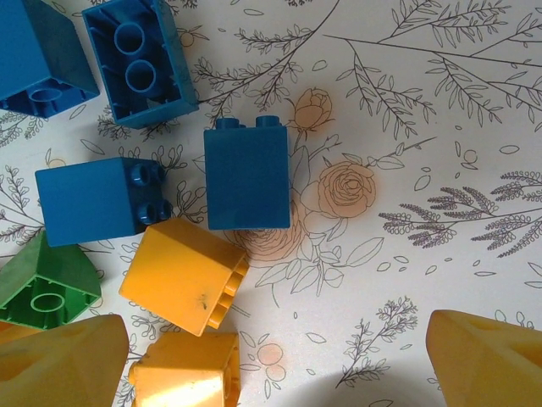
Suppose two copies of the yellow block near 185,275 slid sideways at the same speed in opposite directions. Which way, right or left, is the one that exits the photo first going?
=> left
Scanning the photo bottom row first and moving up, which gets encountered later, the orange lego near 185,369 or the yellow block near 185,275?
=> the yellow block
